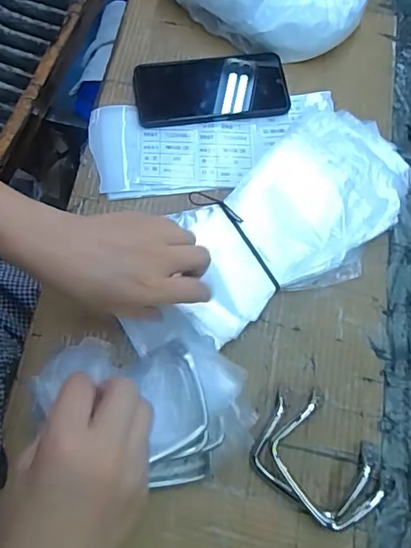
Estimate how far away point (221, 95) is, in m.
0.555
